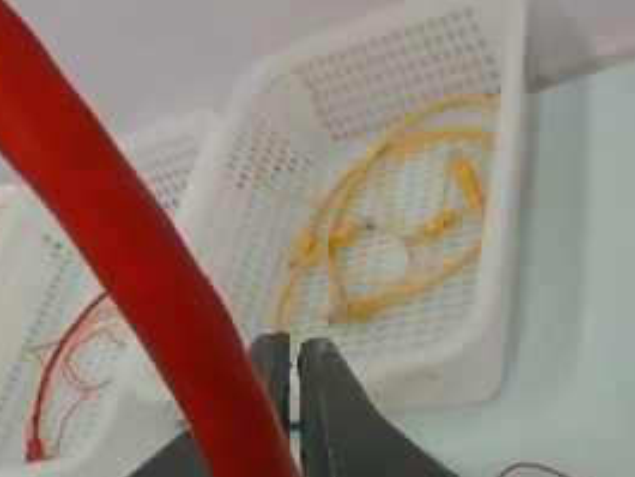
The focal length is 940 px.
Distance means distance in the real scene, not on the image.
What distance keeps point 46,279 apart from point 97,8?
264 millimetres

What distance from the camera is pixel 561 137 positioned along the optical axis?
2.330 ft

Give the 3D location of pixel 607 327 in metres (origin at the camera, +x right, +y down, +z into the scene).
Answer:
(0.178, 0.055, 0.579)

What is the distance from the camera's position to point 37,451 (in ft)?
2.576

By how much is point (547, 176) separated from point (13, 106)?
664 millimetres

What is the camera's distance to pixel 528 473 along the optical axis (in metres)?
0.541

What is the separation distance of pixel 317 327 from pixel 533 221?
17.5cm

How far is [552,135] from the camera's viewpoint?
717mm

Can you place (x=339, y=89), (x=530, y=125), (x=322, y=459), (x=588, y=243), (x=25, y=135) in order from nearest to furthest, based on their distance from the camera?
(x=25, y=135) < (x=322, y=459) < (x=588, y=243) < (x=530, y=125) < (x=339, y=89)

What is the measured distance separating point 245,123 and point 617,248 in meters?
0.319

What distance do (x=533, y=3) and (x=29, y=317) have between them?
0.524m

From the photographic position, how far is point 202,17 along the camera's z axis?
795 mm

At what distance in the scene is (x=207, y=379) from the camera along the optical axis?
0.220 feet

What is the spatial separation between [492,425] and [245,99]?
0.357 metres

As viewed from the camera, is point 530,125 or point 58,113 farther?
point 530,125

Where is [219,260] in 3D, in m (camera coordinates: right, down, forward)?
(-0.075, 0.017, 0.715)

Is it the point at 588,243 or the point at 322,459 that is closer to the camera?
the point at 322,459

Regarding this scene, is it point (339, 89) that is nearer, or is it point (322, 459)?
point (322, 459)

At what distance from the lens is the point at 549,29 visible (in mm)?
754

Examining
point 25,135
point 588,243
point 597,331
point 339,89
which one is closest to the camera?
point 25,135

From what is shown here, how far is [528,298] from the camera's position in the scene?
2.053ft

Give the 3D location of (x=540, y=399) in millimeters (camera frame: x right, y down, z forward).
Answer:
(135, 98, 572)

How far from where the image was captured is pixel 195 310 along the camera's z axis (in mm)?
65
